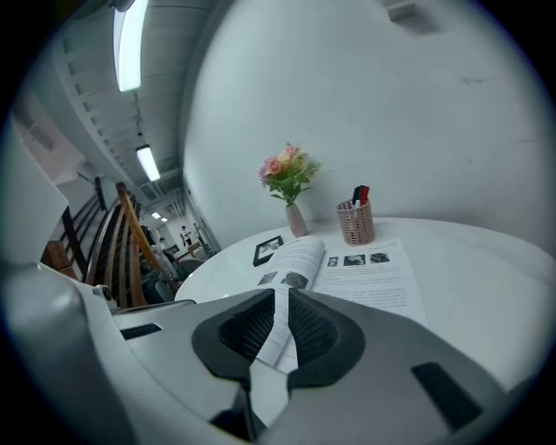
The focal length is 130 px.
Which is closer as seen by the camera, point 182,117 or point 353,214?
point 353,214

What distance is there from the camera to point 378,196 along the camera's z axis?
34.6 cm

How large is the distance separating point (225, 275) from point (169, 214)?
4.281 m

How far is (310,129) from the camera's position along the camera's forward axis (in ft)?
1.278

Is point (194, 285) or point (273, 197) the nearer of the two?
point (194, 285)

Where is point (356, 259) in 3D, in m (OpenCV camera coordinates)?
(0.153, 0.070, 0.237)

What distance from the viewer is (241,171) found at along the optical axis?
0.788 metres

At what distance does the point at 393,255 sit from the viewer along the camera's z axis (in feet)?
0.637

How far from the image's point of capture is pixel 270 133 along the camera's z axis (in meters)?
0.507

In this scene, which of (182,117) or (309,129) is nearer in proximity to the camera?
(309,129)

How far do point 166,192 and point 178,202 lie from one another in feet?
1.510

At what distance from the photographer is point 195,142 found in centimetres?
118.1

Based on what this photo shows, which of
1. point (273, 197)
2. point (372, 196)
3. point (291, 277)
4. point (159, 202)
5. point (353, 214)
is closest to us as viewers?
point (291, 277)

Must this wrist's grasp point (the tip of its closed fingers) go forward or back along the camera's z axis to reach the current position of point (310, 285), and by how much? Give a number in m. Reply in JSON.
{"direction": "forward", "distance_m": 0.115}

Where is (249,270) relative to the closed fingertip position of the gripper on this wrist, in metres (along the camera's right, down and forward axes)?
(-0.091, 0.095, 0.298)

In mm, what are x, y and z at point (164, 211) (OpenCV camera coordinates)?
(-3515, -399, 3235)

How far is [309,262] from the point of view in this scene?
254 mm

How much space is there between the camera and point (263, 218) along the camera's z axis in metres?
0.858

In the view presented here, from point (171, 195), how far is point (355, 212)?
15.220 ft

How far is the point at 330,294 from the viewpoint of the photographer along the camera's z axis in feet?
0.630

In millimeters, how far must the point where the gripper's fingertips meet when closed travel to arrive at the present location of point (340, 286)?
150

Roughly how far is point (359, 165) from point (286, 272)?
37.2 centimetres

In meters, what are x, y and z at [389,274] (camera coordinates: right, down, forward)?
(0.176, 0.079, 0.168)

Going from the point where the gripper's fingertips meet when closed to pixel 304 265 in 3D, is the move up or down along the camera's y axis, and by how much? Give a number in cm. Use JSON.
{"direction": "down", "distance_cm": 2.5}

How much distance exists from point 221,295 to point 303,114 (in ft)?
2.093

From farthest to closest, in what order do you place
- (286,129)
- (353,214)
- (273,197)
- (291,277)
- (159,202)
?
1. (159,202)
2. (273,197)
3. (286,129)
4. (353,214)
5. (291,277)

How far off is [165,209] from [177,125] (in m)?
2.800
